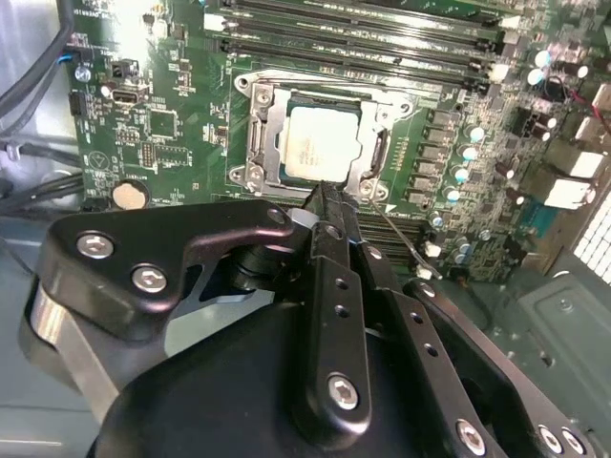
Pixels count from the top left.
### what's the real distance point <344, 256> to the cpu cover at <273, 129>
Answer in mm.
That's roughly 128 mm.

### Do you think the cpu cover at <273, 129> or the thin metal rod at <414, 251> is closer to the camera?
The cpu cover is in front.

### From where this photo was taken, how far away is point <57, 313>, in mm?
I'd say 69 mm.

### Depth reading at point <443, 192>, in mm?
It's about 247 mm away.

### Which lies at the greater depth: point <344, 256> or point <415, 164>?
Point <415, 164> is deeper.

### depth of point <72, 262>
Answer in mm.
Maybe 64 mm.

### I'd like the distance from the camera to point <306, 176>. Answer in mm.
Depth: 233 mm.

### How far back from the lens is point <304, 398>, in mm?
Around 60 mm.

